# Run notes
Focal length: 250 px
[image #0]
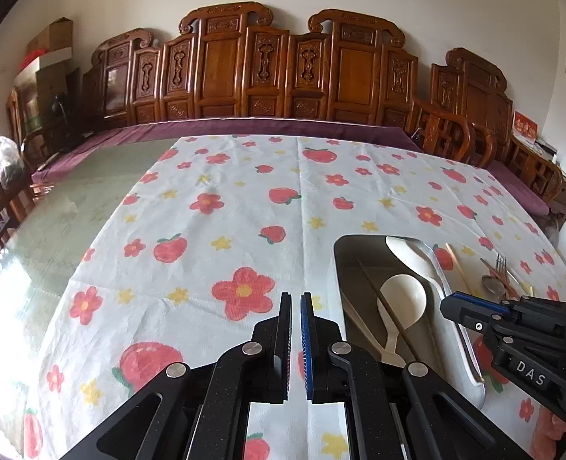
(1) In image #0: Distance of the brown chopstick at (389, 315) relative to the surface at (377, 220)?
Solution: 18.0 cm
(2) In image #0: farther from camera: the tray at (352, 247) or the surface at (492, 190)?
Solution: the surface at (492, 190)
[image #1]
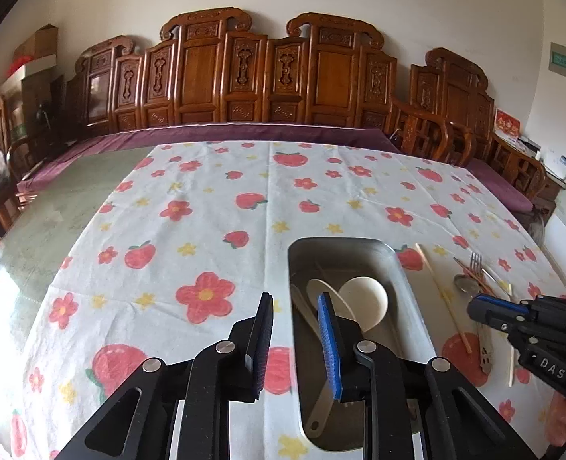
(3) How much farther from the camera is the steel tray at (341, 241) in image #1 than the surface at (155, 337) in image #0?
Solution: 5.7 cm
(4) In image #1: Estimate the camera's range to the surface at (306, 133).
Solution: 104.1 cm
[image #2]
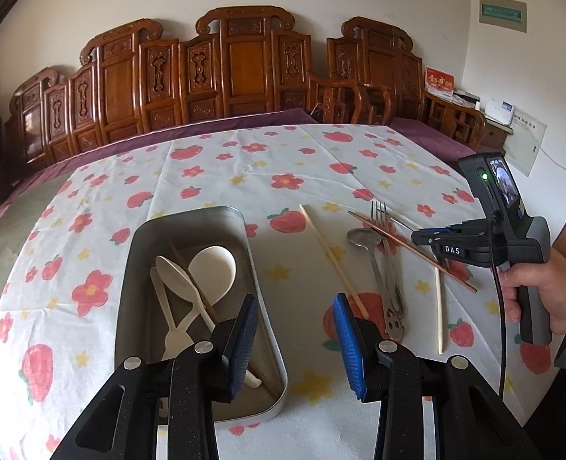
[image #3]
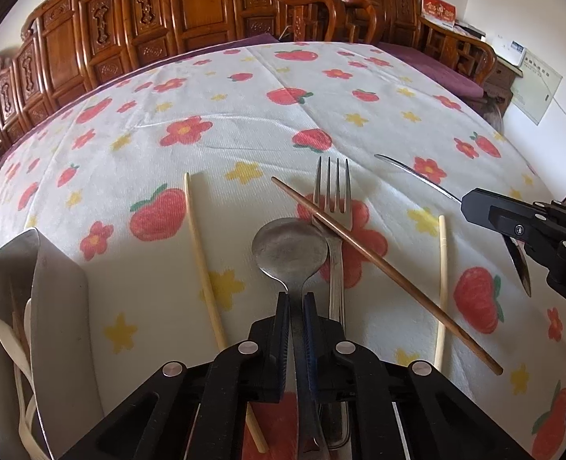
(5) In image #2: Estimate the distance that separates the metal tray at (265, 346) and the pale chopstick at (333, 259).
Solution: 12.6 cm
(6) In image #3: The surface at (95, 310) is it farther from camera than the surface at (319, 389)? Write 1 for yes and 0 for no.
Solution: 1
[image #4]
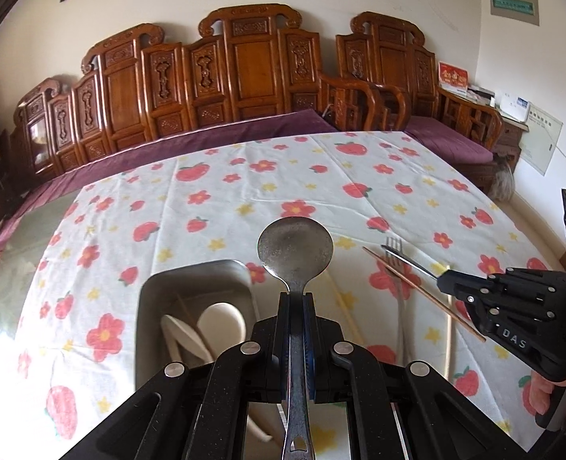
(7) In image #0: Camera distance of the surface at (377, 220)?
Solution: 36.3 cm
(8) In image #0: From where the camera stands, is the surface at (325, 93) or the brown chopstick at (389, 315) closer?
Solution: the brown chopstick at (389, 315)
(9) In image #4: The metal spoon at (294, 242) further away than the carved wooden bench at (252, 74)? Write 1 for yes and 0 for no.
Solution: 0
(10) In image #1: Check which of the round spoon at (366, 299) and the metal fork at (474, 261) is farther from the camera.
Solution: the metal fork
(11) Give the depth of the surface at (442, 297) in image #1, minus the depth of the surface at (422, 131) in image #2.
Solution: -77.5 cm
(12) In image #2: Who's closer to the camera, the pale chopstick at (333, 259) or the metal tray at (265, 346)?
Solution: the metal tray
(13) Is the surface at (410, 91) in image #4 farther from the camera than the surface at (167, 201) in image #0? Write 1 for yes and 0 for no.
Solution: 1
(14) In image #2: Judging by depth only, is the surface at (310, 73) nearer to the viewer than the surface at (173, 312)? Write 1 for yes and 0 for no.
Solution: 0
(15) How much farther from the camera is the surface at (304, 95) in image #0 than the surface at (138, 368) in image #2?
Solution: 104.8 cm
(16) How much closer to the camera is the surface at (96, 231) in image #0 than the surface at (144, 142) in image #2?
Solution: 60.9 cm
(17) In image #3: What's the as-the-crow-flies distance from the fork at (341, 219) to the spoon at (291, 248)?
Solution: 4.2 cm
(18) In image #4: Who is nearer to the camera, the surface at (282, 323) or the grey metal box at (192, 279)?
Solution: the surface at (282, 323)
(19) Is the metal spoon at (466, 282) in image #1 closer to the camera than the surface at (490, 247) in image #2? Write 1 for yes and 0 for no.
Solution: 0
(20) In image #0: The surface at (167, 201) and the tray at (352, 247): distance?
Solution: 31.0 cm
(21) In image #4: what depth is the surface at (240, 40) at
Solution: 93.8 cm
